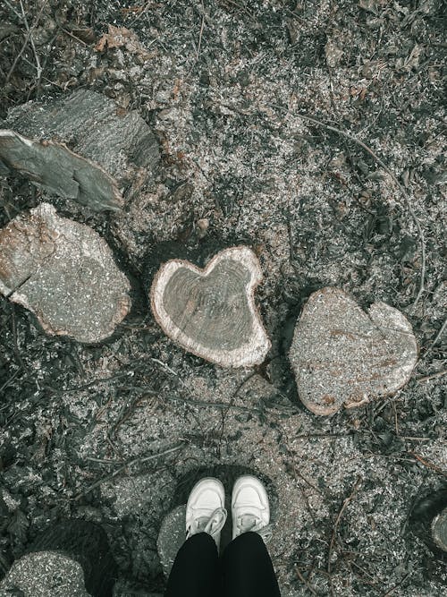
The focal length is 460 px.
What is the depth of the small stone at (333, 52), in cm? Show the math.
Endpoints: (331, 39), (331, 68)
True size: about 13.6 cm
Size in the image = 68 - 39 = 29 px
Distance = focal length * true size / size in the image = 460 * 13.6 / 29 = 215.7 cm
